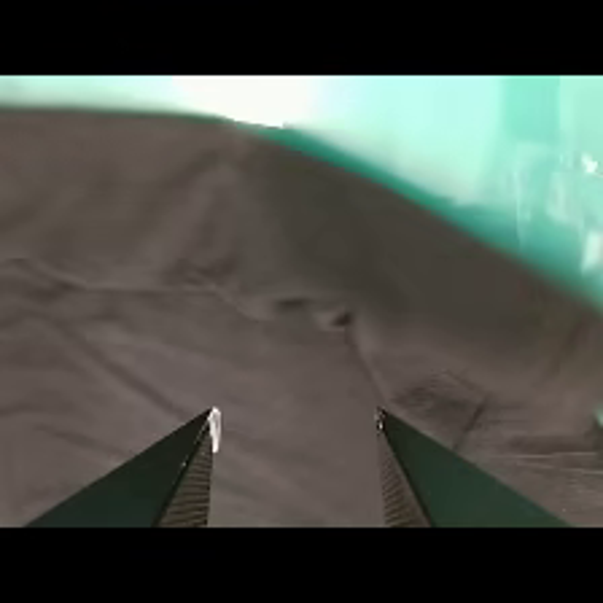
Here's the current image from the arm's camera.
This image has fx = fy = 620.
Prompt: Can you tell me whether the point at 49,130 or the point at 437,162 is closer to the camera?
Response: the point at 437,162

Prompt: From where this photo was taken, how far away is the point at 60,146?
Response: ~31.4 cm

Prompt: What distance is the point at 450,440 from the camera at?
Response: ~30.7 cm

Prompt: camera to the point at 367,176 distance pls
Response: ~28.0 cm

